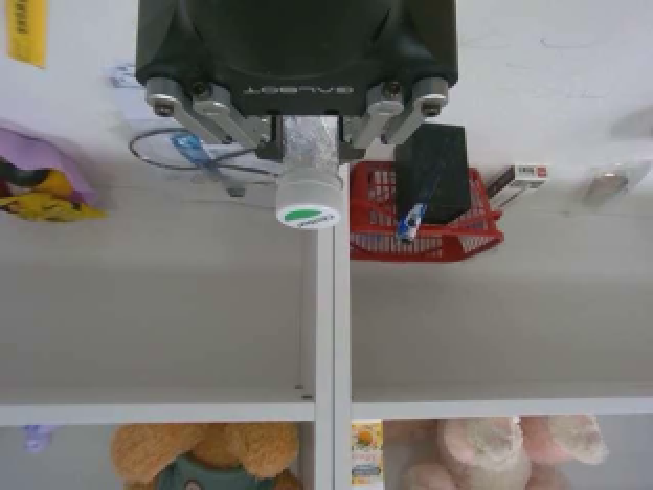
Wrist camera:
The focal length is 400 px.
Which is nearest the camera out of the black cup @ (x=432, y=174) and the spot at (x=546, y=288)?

The black cup @ (x=432, y=174).

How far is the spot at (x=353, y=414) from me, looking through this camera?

Roughly 42.3 centimetres.

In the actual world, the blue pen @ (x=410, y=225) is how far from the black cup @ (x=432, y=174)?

Roughly 6.8 centimetres.

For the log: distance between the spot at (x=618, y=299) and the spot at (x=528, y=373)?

Roughly 25.2 centimetres.

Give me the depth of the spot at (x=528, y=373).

Roughly 70.9 centimetres.

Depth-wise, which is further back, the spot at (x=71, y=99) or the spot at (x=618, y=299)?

The spot at (x=618, y=299).

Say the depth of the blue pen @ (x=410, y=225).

Roughly 47.2 centimetres.

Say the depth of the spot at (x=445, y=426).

Roughly 51.4 centimetres.

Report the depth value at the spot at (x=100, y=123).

Roughly 49.7 centimetres.

